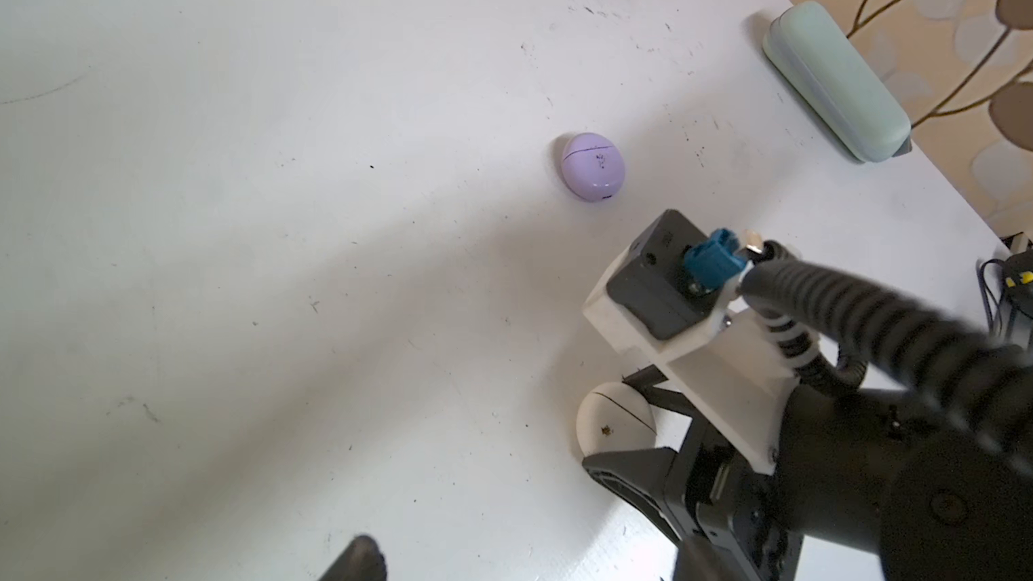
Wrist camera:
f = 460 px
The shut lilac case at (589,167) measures 1.9 inches across.
